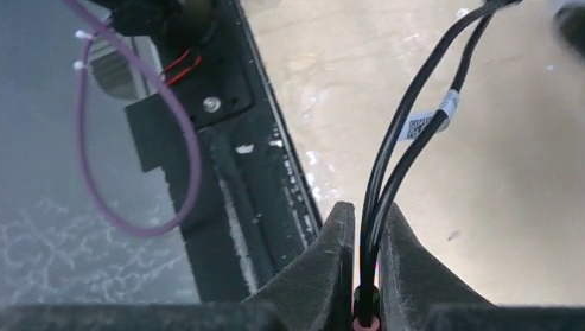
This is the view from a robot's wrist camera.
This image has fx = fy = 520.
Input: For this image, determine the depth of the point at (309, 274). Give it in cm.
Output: 9cm.
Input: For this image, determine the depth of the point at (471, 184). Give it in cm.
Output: 40cm.
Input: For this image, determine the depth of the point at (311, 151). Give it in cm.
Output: 45cm.
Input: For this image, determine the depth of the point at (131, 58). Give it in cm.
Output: 50cm.
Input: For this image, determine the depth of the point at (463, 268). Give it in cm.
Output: 40cm.
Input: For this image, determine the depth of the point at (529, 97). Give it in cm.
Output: 40cm.
